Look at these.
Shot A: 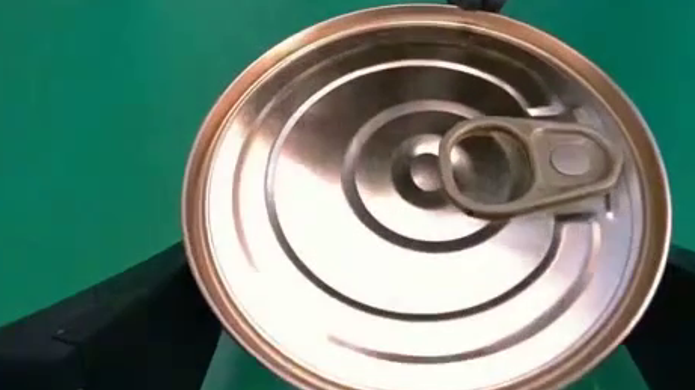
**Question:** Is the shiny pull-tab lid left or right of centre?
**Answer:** right

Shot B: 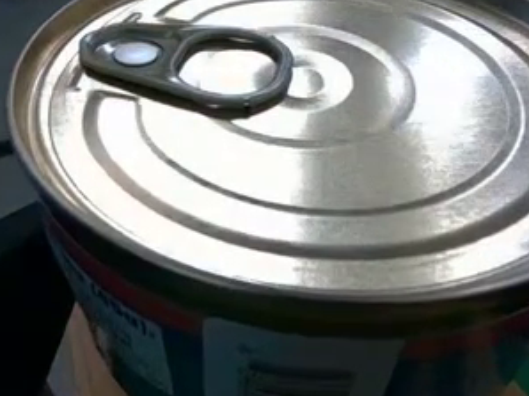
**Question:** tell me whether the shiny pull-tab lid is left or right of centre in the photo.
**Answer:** left

